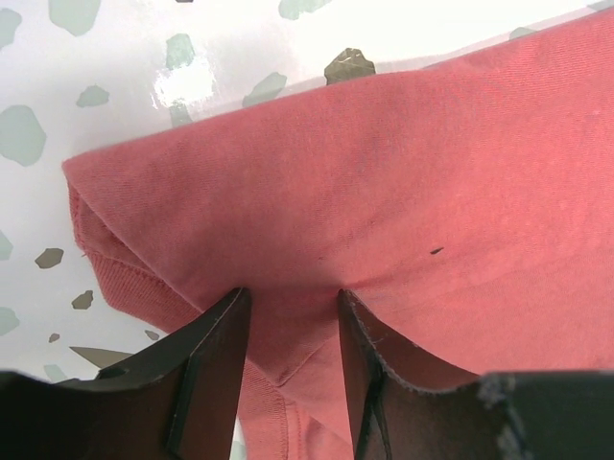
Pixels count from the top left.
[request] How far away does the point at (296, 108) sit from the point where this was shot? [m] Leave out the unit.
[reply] 0.124
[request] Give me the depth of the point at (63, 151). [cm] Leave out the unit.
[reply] 12.2
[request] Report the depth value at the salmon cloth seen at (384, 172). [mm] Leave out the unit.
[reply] 137
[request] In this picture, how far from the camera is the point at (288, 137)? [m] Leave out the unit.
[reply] 0.127
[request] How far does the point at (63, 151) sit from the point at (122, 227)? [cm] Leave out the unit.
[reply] 3.1
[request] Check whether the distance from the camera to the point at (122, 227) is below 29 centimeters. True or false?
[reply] true
